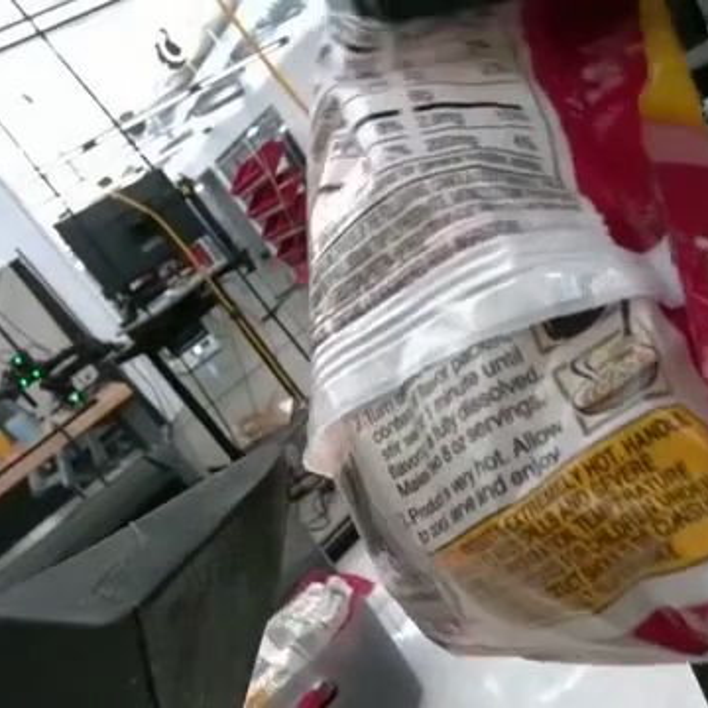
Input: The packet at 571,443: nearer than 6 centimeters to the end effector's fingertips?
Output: Yes.
